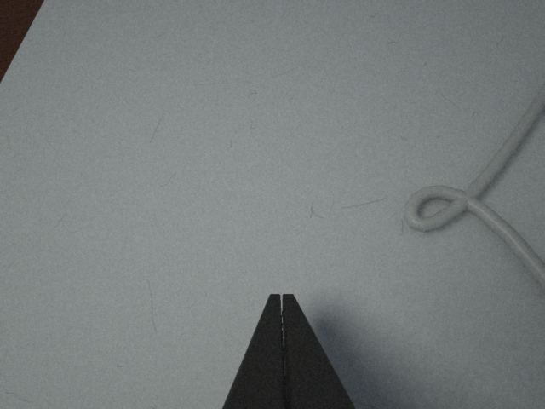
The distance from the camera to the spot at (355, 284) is 149 mm.
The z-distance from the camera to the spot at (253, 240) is 166 mm.
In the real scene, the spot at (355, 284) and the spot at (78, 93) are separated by 214 mm, point to point.
